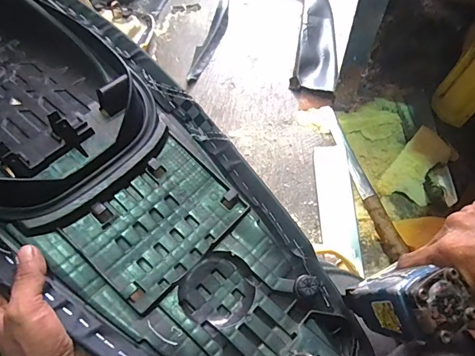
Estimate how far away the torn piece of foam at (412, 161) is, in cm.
85.9
